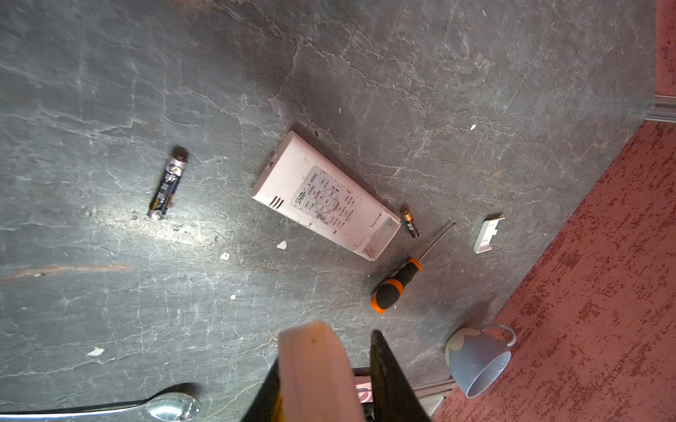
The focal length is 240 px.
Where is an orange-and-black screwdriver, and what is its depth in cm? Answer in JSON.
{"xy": [393, 288], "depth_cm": 29.4}
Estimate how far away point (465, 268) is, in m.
0.403
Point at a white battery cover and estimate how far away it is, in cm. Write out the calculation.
Pixel: (486, 234)
Endpoints: (480, 253), (494, 219)
Apparent size = sqrt((494 - 480)^2 + (253 - 219)^2) = 37 px
Actual size: about 5.7 cm
Depth = focal length * actual size / apparent size = 240 * 5.7 / 37 = 37.0 cm
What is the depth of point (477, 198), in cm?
33.2
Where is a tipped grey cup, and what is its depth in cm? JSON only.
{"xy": [475, 361], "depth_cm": 43.4}
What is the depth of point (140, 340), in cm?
19.7
